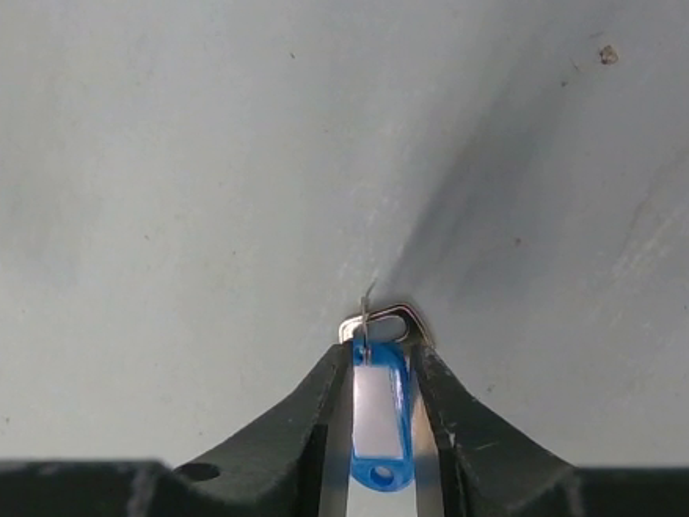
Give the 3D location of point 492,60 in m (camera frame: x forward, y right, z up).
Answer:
(0.143, 0.034, 0.046)

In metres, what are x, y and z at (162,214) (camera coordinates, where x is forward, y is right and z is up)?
(0.177, -0.051, 0.012)

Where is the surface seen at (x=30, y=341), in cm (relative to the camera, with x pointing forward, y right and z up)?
(20.2, -10.1, -2.7)

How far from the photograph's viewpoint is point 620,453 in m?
0.157

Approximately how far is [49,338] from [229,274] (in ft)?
0.227

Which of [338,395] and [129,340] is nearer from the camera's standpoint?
[338,395]

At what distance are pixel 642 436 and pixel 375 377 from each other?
0.238 feet

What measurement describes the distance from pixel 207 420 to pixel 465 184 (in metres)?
0.107

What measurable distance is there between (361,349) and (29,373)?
0.115m

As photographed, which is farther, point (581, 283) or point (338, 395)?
point (581, 283)

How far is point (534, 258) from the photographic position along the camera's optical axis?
15.1 cm

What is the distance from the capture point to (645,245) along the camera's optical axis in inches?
5.63

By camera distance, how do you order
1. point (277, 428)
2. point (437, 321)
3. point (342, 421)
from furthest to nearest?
point (437, 321)
point (342, 421)
point (277, 428)

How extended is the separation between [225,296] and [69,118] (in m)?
0.065

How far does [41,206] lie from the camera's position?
0.188 metres

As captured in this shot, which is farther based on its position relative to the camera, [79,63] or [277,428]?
[79,63]

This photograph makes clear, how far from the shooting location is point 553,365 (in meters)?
0.156

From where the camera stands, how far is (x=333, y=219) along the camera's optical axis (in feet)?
0.535

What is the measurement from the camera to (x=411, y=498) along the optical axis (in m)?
0.178

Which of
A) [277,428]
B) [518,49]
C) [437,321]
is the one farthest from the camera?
[437,321]

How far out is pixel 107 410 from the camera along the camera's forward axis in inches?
7.89

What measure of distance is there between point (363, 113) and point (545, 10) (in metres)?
0.048

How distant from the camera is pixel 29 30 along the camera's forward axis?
17.5 centimetres
